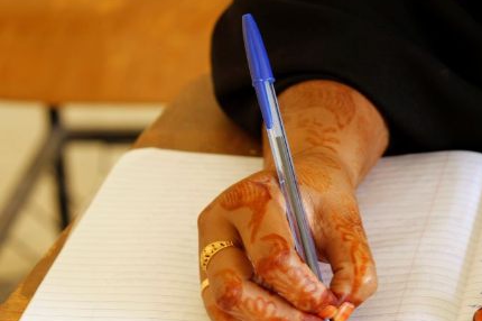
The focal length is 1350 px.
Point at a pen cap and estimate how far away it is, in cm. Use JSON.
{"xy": [258, 66], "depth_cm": 54.8}
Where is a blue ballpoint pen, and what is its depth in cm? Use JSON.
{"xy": [279, 149], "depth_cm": 55.5}
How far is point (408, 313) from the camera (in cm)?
55.7
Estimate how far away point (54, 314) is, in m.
0.569
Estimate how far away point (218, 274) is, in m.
0.548
